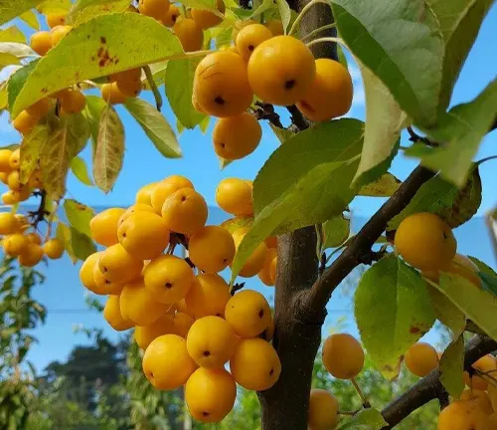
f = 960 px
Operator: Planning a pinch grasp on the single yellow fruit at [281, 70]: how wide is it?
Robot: 2.4 cm
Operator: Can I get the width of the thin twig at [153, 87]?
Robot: 0.3 cm
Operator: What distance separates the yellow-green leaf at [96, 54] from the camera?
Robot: 35.5 cm
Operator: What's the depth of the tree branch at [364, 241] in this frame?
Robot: 35.0 cm
